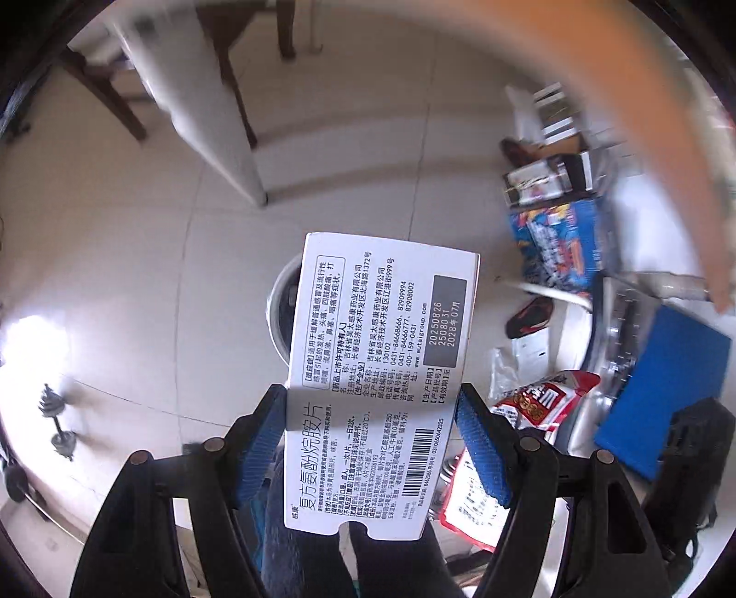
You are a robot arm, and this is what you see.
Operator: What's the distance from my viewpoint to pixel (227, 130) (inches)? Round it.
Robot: ~9 in
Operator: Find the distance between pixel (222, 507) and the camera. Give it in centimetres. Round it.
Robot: ~5 cm
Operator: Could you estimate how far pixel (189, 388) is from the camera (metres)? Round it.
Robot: ~0.66 m
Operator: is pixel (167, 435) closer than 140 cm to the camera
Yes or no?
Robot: yes
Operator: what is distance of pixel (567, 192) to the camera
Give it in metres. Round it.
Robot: ~0.55 m
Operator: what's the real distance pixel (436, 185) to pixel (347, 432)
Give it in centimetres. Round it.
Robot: ~78 cm
